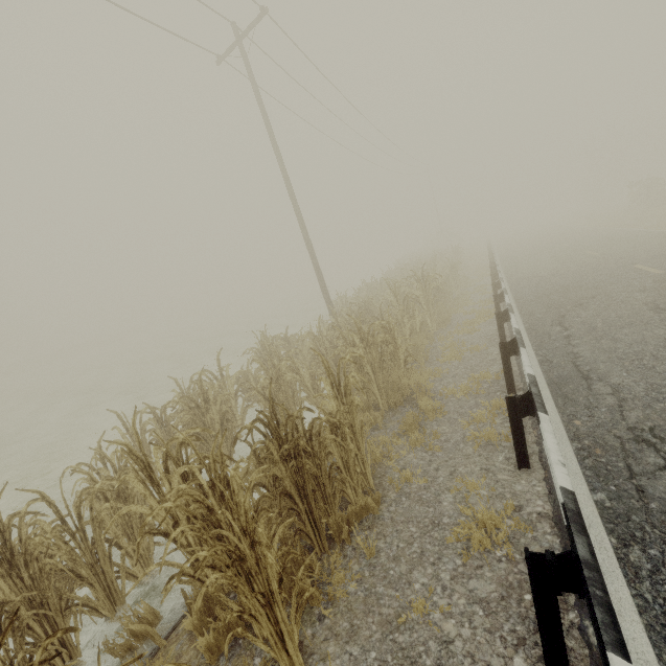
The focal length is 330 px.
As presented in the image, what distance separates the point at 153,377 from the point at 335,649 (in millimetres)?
19576

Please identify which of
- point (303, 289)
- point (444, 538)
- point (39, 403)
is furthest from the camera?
point (303, 289)

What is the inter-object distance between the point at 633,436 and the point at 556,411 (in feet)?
2.99

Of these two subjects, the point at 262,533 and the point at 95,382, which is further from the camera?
the point at 95,382

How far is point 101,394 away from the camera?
18771 millimetres

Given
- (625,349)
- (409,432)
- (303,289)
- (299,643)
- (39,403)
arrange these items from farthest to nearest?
(303,289) → (39,403) → (625,349) → (409,432) → (299,643)

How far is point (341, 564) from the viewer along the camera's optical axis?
10.9 ft

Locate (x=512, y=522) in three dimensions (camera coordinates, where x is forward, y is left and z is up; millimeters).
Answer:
(3231, -1737, -1832)

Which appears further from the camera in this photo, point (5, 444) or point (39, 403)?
point (39, 403)

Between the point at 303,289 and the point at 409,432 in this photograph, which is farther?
the point at 303,289

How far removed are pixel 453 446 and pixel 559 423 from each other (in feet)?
4.41

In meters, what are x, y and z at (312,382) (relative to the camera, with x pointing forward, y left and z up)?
(7.20, 0.45, -1.07)

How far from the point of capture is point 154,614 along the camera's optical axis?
3.54m

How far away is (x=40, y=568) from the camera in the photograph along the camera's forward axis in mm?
3128

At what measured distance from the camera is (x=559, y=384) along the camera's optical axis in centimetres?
514

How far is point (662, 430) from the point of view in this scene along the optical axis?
11.8 ft

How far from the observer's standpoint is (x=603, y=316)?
7.20 m

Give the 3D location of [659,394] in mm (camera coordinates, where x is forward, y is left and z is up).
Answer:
(4162, -4064, -773)

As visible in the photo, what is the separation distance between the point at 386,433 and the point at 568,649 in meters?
3.35

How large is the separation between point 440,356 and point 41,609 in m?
7.71

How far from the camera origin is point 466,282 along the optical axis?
16395mm

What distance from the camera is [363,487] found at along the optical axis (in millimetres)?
4266
